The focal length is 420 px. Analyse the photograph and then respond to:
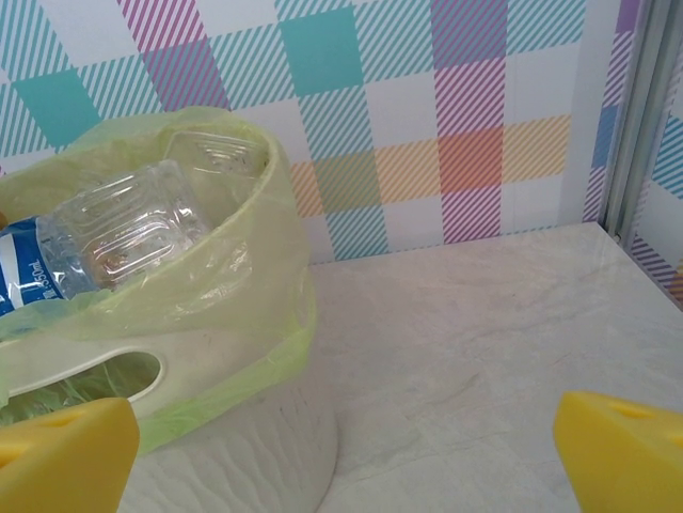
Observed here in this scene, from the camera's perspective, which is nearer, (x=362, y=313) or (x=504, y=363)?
(x=504, y=363)

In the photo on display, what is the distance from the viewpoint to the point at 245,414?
0.254 metres

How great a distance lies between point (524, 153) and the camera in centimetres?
58.1

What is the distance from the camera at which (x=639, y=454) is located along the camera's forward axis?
0.068m

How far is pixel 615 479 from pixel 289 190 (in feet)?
0.655

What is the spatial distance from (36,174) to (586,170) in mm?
659

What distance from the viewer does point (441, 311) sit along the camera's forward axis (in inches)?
21.22

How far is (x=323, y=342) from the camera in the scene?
53.5cm

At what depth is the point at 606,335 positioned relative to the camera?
0.461 metres

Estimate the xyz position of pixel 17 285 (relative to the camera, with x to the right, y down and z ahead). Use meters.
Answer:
(-0.185, 0.016, 0.241)

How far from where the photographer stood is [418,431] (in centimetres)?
41.5

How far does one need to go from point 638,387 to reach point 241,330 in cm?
40.8

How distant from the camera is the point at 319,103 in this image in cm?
54.1

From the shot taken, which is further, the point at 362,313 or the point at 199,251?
the point at 362,313

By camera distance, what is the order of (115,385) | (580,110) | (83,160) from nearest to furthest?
(115,385), (83,160), (580,110)

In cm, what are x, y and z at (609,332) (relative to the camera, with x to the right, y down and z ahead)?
(30.5, 8.3, 46.3)

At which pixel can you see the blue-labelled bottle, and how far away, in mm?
(117, 230), 303 mm

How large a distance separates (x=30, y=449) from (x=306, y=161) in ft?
1.792
